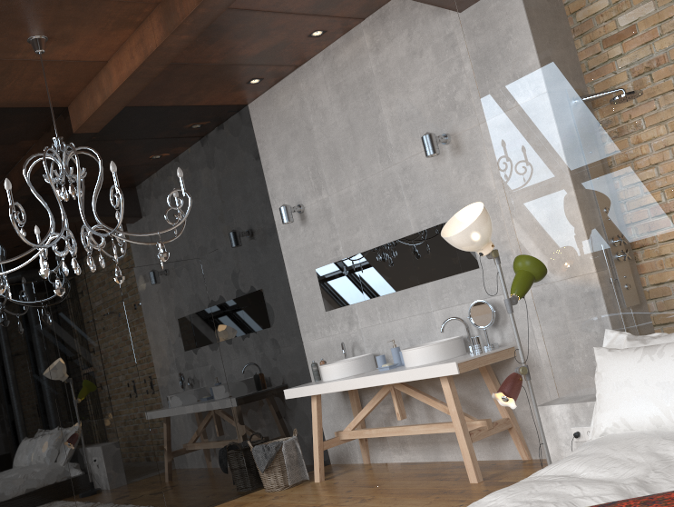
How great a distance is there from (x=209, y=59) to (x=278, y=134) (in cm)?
118

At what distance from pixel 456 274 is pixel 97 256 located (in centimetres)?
280

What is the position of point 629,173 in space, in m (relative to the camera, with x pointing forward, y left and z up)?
(3.85, -1.40, 0.38)

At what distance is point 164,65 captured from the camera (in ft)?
18.0

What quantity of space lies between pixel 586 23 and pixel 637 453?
6.88ft

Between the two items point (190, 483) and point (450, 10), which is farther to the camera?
point (190, 483)

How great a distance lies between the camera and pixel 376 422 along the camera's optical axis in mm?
6583

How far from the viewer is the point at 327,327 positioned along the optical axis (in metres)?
6.95

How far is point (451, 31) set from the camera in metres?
5.43

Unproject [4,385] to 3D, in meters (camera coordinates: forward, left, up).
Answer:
(5.71, 2.35, -0.94)

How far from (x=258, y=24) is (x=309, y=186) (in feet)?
5.28

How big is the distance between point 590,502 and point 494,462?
10.0ft

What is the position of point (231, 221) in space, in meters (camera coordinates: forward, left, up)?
(7.11, 0.93, 0.29)

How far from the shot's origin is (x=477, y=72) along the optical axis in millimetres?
4493

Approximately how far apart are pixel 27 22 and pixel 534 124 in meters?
3.07

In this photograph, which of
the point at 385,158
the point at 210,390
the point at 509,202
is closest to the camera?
the point at 509,202

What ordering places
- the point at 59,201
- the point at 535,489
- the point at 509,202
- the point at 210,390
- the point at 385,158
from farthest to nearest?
the point at 210,390 > the point at 385,158 > the point at 59,201 > the point at 509,202 > the point at 535,489

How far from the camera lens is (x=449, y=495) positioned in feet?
16.0

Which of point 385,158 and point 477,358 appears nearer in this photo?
point 477,358

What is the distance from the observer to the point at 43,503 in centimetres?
569

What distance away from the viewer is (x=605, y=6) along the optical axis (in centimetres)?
383

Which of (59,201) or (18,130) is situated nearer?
(59,201)

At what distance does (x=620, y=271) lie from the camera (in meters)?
3.95
